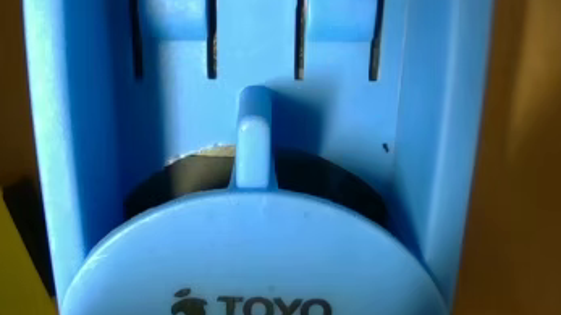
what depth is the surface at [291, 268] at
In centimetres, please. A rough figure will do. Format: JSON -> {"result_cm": 6}
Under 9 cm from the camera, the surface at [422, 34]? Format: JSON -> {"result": true}
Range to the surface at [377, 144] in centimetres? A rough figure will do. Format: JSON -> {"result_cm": 7}
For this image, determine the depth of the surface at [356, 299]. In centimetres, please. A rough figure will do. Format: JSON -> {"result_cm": 6}
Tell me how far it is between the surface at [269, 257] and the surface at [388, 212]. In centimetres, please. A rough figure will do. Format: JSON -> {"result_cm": 2}
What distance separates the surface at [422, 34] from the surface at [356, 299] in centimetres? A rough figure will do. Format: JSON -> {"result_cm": 3}
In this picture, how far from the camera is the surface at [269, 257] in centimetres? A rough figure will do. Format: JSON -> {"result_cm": 6}
